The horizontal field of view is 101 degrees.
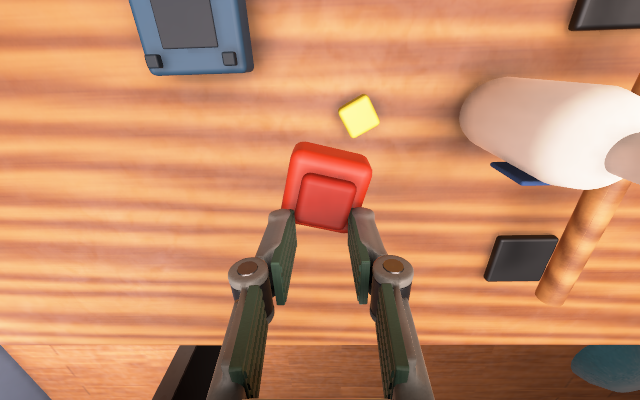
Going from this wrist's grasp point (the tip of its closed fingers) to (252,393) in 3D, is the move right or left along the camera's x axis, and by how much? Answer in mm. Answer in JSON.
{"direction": "left", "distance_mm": 20}

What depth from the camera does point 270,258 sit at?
0.11 metres

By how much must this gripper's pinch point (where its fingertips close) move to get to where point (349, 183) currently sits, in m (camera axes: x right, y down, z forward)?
(0.014, -0.030, -0.005)

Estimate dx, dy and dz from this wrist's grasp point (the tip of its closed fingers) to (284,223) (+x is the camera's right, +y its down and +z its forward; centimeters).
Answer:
(-1.8, -1.0, -0.6)

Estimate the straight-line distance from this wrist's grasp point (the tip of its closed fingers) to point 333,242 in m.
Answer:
0.28

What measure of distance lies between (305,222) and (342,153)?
0.04 metres

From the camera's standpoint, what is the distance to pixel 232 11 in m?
0.24

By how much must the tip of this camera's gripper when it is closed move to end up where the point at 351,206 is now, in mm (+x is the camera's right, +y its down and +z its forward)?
(15, -19, -1)

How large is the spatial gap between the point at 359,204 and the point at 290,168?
0.136ft

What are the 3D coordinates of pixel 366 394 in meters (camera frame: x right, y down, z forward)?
(0.357, 1.491, 2.028)

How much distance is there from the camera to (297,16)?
27.4 centimetres

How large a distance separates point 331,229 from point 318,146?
47 millimetres

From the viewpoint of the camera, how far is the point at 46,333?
52.4 centimetres

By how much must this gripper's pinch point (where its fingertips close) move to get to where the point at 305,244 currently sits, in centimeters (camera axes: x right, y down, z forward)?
(-2.3, 4.7, 27.5)

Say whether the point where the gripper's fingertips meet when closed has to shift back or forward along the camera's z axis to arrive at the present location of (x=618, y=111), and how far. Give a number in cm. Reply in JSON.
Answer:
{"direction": "forward", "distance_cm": 3.1}

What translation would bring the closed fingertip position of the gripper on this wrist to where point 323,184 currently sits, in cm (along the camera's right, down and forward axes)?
(0.1, -2.9, -0.8)

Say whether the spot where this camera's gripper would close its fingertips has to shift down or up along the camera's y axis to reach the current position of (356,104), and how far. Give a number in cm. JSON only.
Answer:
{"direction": "up", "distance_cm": 12.7}

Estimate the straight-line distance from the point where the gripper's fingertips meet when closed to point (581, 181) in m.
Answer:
0.20

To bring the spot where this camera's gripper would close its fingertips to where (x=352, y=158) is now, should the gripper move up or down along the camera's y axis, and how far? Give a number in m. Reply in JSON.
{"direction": "up", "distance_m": 0.044}

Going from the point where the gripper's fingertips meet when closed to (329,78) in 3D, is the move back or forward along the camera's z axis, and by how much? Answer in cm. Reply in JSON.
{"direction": "forward", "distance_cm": 16.6}
